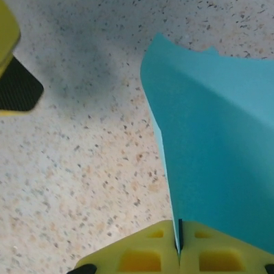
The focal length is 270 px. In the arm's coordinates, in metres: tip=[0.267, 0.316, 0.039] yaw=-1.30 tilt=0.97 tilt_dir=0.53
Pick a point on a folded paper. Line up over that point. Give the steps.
Folded paper: pixel (244, 147)
Where the gripper would land: (205, 242)
Offset right in the image: about 0.022 m
Offset up in the image: about 0.042 m
Image right, in the arm's axes = (cos(yaw), sin(yaw)) = (cos(-1.30), sin(-1.30)) = (0.267, -0.964)
Image up, in the arm's axes = (-sin(yaw), cos(yaw)) = (0.964, 0.267)
Move = offset right * image right + offset up * image up = 0.022 * (0.267, -0.964) + 0.042 * (0.964, 0.267) = (0.046, -0.010) m
Target = tip + move = (0.267, 0.316) + (0.046, -0.010) = (0.313, 0.306) m
Distance to move = sqrt(0.046^2 + (-0.010)^2) = 0.047 m
Lined up to begin with (within 0.02 m)? 0.047 >= 0.02, so no
